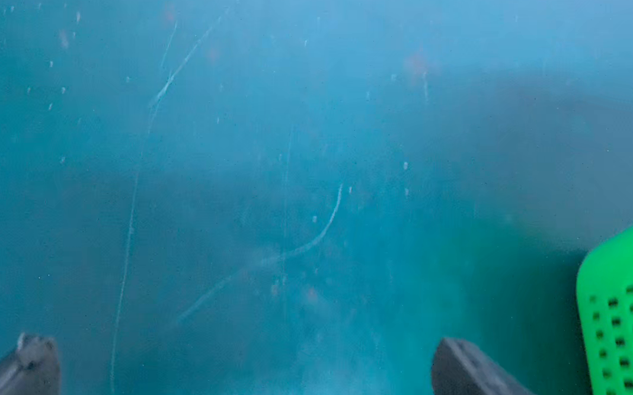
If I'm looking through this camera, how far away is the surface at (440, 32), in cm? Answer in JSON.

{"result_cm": 27.5}

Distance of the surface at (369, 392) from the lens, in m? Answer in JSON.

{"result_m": 0.194}

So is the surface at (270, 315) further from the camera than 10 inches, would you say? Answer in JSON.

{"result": false}

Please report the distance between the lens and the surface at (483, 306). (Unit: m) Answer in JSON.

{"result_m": 0.223}

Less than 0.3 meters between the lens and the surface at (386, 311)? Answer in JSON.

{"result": true}

